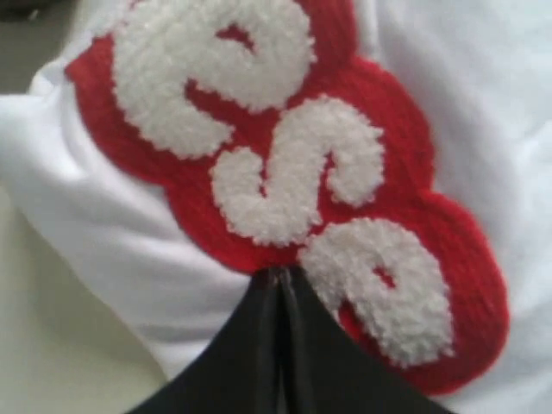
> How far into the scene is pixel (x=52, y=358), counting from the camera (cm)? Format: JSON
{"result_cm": 15.2}
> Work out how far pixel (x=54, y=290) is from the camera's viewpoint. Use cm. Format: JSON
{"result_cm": 15.3}
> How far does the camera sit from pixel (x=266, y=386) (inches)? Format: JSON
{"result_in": 2.6}
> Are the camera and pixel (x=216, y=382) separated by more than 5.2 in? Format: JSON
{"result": false}
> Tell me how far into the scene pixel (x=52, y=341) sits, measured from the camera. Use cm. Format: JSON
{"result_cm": 15.2}
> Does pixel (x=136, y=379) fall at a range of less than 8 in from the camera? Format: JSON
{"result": true}
